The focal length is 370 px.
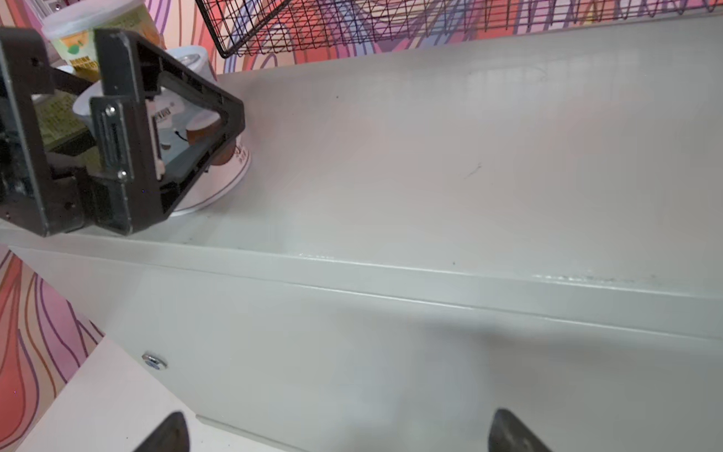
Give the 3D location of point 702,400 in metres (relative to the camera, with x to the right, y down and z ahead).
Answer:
(0.131, 0.063, 0.156)

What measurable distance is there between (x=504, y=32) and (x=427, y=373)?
0.375 m

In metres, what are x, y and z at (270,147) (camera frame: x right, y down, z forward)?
(-0.061, -0.048, 0.238)

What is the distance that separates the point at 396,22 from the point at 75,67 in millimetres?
340

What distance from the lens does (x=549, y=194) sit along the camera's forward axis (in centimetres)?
16.1

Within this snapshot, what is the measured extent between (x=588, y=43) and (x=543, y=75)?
4.2 centimetres

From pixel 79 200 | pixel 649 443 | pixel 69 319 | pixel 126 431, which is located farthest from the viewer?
pixel 69 319

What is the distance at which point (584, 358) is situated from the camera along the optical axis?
15.8 cm

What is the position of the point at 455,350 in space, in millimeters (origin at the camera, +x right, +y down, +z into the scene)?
(44, 56, 182)

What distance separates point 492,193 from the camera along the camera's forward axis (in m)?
0.169

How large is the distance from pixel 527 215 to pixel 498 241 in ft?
0.058

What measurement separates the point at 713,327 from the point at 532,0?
37.5 cm

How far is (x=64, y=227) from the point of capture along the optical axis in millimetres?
126

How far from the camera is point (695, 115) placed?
0.578 feet

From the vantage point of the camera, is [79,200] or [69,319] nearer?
[79,200]

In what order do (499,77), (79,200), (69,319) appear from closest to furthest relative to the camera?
(79,200) → (499,77) → (69,319)

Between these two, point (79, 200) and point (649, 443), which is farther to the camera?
point (649, 443)

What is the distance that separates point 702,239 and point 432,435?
0.202 metres

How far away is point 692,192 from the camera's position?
0.148 metres

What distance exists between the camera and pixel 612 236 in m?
0.141

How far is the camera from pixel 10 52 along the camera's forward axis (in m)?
0.104

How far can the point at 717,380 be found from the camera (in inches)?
5.72
